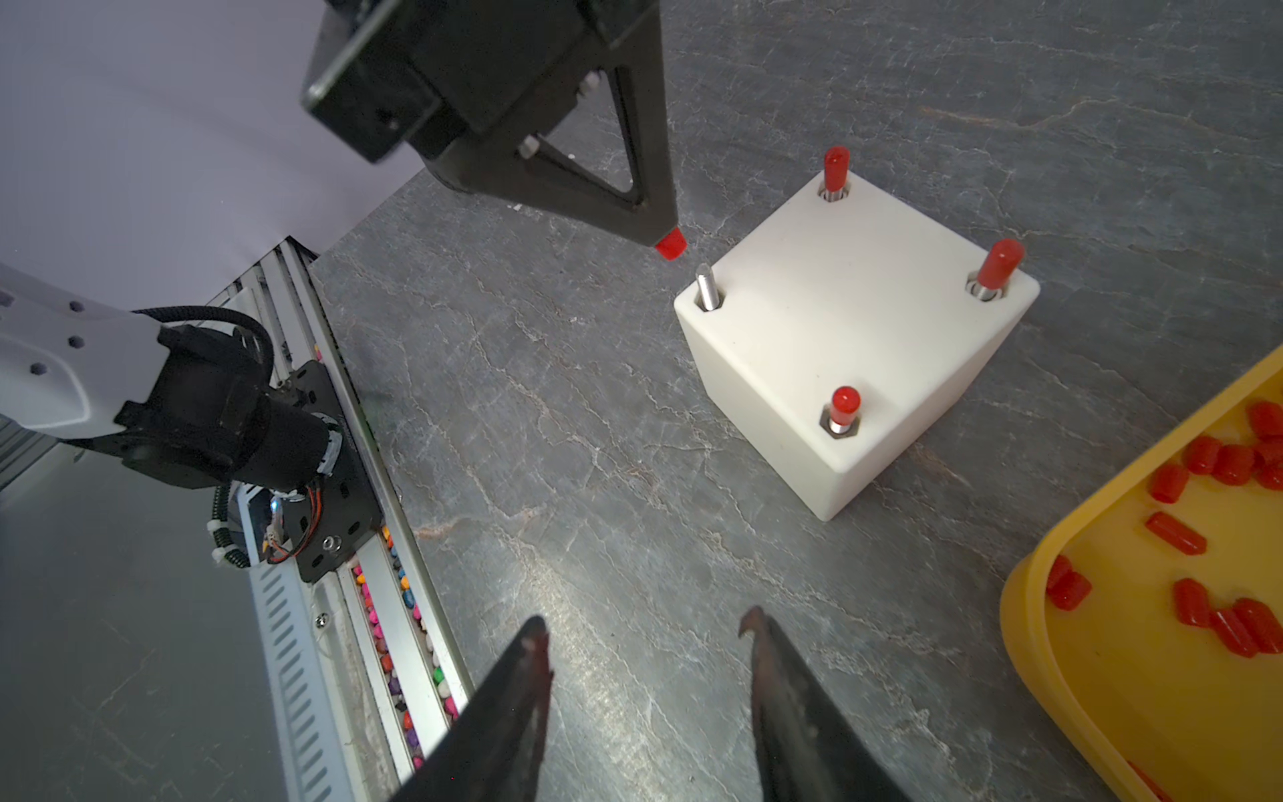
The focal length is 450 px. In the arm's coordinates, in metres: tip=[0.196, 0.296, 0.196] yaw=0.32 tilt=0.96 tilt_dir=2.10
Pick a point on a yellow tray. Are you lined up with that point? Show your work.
Yellow tray: at (1151, 697)
Where the gripper would land if it went straight down: (737, 639)
Gap right in the image ≈ 0.179 m
Gap up in the image ≈ -0.018 m
Image right, in the arm's axes = (cos(yaw), sin(yaw)) = (cos(0.32), sin(0.32)) = (0.949, 0.315)
Image up, in the arm's axes = (-sin(yaw), cos(yaw)) = (-0.315, 0.949)
Move = gap right * image right + gap up * image up = 0.179 * (0.949, 0.315) + (-0.018) * (-0.315, 0.949) = (0.176, 0.039) m
Target = tip + move = (0.196, 0.296) + (0.176, 0.039) = (0.372, 0.335) m
Length of the move = sqrt(0.176^2 + 0.039^2) = 0.180 m
Lined up (within 0.02 m)? 0.180 >= 0.02, so no
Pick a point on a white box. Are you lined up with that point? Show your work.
White box: at (848, 305)
Where the gripper would land if it went straight down: (737, 639)
Gap right in the image ≈ 0.069 m
Gap up in the image ≈ 0.122 m
Image right, in the arm's axes = (cos(yaw), sin(yaw)) = (cos(0.32), sin(0.32)) = (0.949, 0.315)
Image up, in the arm's axes = (-sin(yaw), cos(yaw)) = (-0.315, 0.949)
Move = gap right * image right + gap up * image up = 0.069 * (0.949, 0.315) + 0.122 * (-0.315, 0.949) = (0.027, 0.138) m
Target = tip + move = (0.196, 0.296) + (0.027, 0.138) = (0.223, 0.434) m
Length of the move = sqrt(0.027^2 + 0.138^2) = 0.141 m
Lined up (within 0.02 m)? 0.141 >= 0.02, so no
